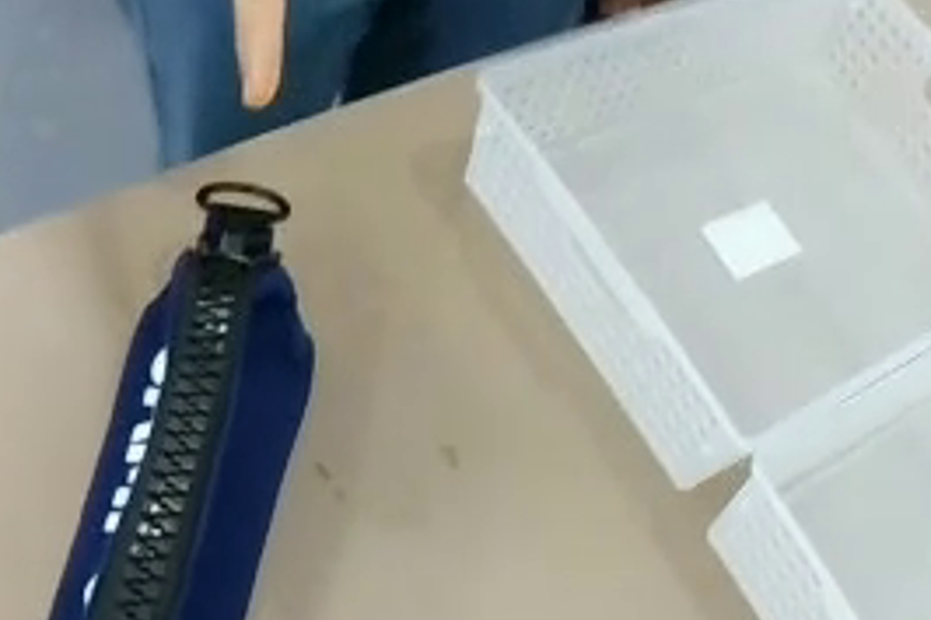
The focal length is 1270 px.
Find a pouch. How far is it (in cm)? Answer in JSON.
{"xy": [173, 502], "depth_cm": 43.0}
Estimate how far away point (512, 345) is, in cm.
58.6
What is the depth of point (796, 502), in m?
0.570
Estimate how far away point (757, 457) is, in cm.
49.6
